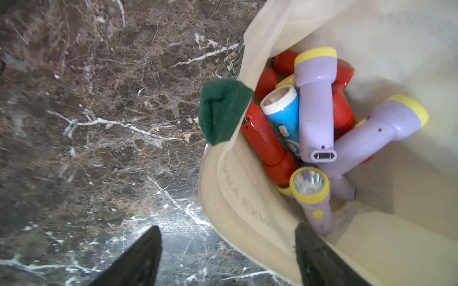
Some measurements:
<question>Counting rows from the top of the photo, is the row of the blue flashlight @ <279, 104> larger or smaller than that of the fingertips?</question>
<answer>smaller</answer>
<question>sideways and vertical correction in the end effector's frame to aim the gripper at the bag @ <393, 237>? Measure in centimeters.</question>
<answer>19.9 cm to the right / 9.4 cm down</answer>
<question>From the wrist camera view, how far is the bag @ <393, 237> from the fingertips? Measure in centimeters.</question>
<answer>22.9 cm</answer>
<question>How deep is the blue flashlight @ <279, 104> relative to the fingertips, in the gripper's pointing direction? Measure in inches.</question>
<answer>5.3 in</answer>
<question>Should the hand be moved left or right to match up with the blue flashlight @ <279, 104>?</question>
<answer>right</answer>
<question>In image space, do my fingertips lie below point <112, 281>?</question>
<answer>no</answer>
